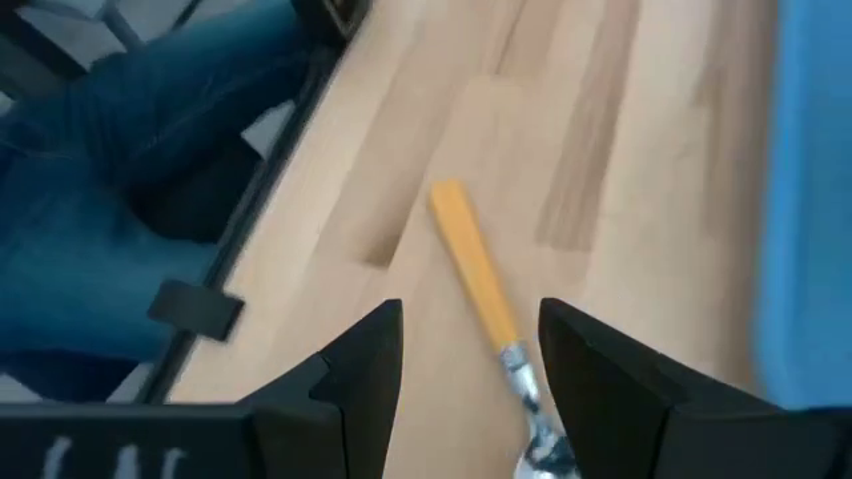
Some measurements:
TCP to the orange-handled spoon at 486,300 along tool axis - 7.7 centimeters
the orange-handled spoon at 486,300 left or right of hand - Right
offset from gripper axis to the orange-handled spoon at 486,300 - Right 1.5 centimeters, down 3.7 centimeters
